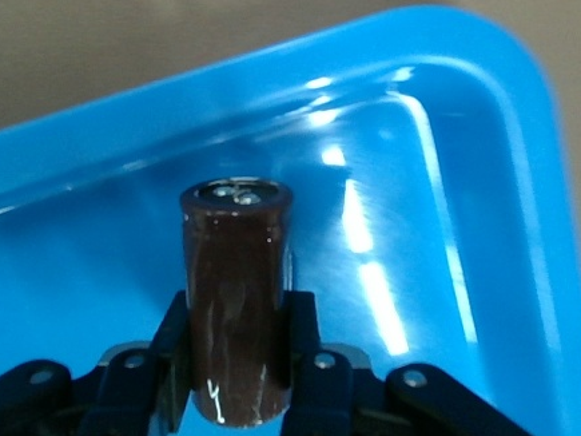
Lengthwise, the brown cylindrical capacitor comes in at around 7 cm.
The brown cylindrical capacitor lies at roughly 13 cm from the camera.
